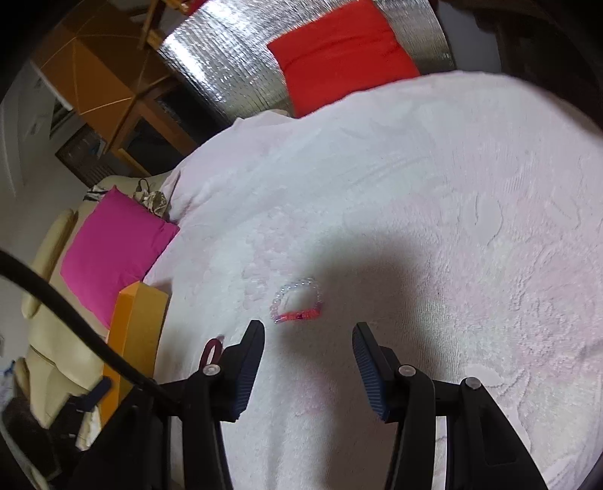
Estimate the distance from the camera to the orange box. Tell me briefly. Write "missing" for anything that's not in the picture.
Its depth is about 11 inches.
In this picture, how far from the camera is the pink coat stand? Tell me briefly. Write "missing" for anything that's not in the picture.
missing
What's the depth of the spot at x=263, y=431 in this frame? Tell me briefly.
Estimated at 6 inches.
